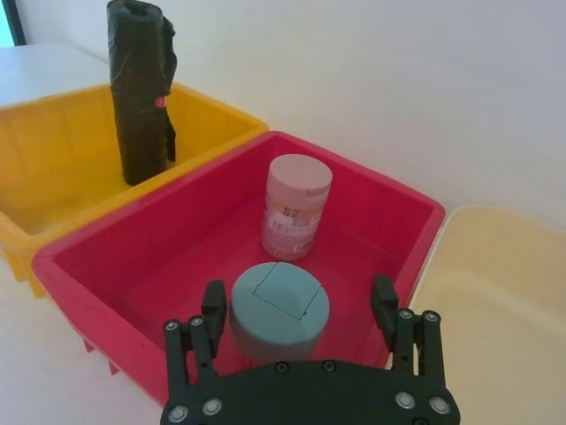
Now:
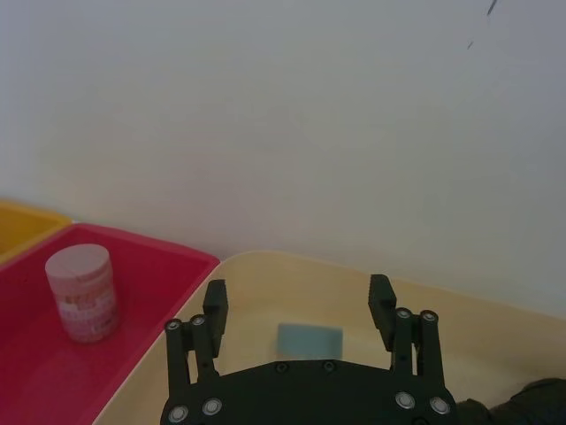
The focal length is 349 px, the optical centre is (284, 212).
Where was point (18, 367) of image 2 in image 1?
[221, 266]
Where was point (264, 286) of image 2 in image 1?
[480, 249]
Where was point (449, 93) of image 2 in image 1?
out of view
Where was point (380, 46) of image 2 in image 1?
out of view
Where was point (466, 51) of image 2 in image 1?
out of view
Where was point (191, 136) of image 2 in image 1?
[424, 54]
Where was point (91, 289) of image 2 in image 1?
[312, 206]
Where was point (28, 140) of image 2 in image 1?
[217, 33]
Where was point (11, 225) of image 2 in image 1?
[201, 119]
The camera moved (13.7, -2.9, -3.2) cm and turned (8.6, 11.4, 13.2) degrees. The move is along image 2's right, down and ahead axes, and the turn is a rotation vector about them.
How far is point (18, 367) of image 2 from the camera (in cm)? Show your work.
Match in image 1: (221, 266)
Lens distortion: small
With the camera's turn undone = (221, 266) rotated by (-8.6, -11.4, -13.2) degrees = (164, 349)
Parallax in x = 164 − 18 = 146 px
Pixels from centre = 164 − 284 = -120 px
Depth = (focal length × move right − pixels from centre × move ahead) / parallax = (349 × 13.7 − (-120) × (-3.2)) / 146 = (4781.3 − 384) / 146 = 4397.3 / 146 = 30.1 cm
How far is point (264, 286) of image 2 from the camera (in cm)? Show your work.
Match in image 1: (480, 249)
Lens distortion: small
With the camera's turn undone = (480, 249) rotated by (-8.6, -11.4, -13.2) degrees = (408, 262)
Parallax in x = 408 − 264 = 144 px
Pixels from centre = 408 − 284 = 124 px
Depth = (focal length × move right − pixels from centre × move ahead) / parallax = (349 × 13.7 − 124 × (-3.2)) / 144 = (4781.3 − (-396.8)) / 144 = 5178.1 / 144 = 36.0 cm
